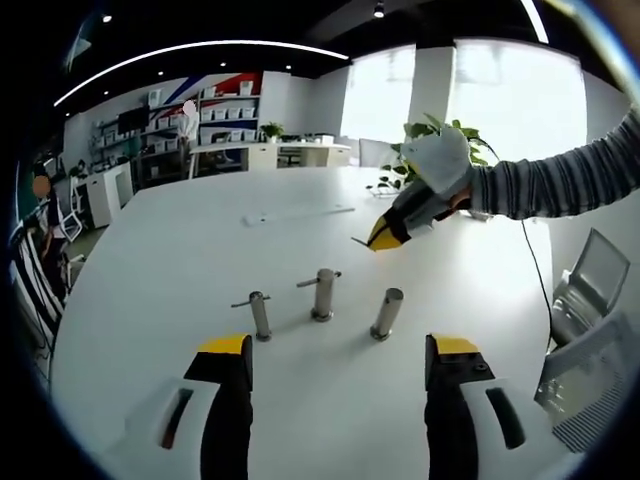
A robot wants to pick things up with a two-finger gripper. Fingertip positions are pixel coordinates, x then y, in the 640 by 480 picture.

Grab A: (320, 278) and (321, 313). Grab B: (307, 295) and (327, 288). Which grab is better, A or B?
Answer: A

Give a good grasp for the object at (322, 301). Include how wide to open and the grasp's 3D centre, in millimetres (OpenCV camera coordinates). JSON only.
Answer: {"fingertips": [[298, 312], [336, 278]], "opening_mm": 74, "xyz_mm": [-15, 57, 236]}

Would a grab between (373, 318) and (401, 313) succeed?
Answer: Yes

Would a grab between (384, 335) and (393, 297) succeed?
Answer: Yes

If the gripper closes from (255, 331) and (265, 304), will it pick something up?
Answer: Yes

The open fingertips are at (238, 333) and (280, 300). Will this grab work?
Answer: Yes

